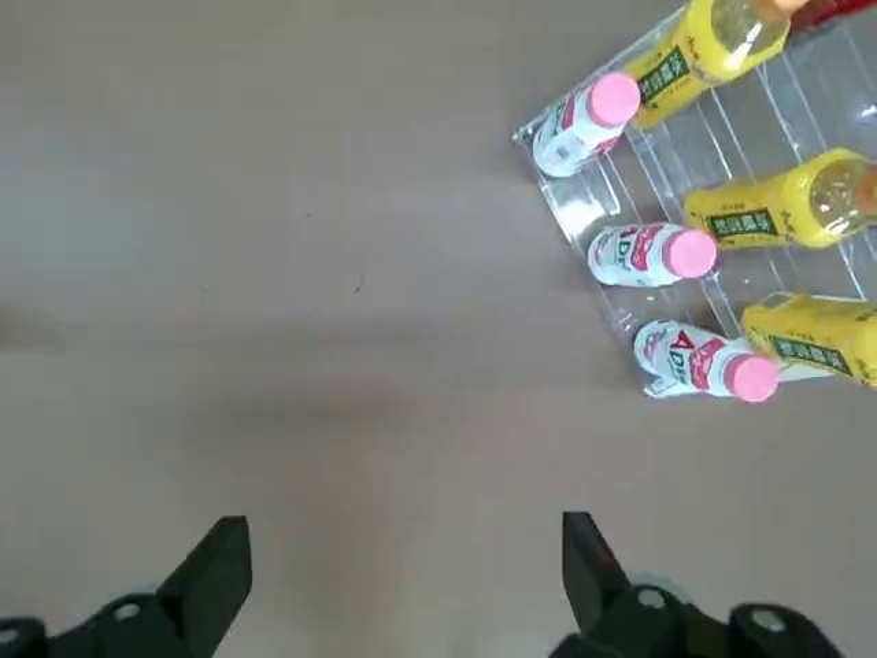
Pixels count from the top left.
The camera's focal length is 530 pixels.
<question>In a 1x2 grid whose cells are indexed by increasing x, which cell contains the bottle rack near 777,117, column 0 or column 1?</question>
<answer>column 1</answer>
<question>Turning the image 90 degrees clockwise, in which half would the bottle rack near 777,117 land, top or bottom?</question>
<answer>bottom</answer>
